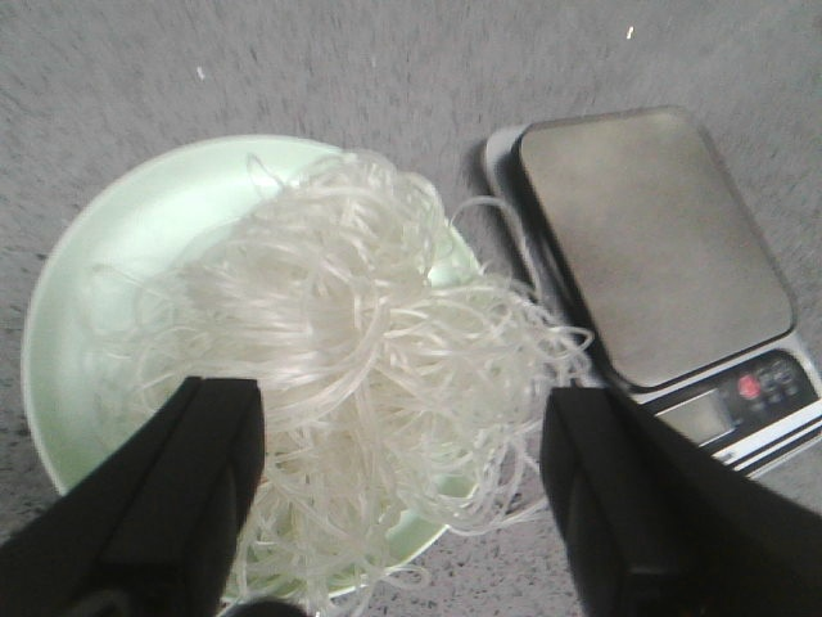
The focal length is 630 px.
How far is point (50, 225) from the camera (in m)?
0.249
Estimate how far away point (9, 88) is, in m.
0.264
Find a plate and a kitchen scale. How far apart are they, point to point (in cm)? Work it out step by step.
Plate: pixel (141, 224), depth ≈ 25.7 cm
Kitchen scale: pixel (644, 234), depth ≈ 31.7 cm
Difference across the image ≈ 22.6 cm
Depth difference = 31.7 - 25.7 = 6.0 cm
Straight-line distance = √(difference across the image² + depth difference²) = √(22.6² + 6.0²) = 23.4 cm
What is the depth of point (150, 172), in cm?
25.4
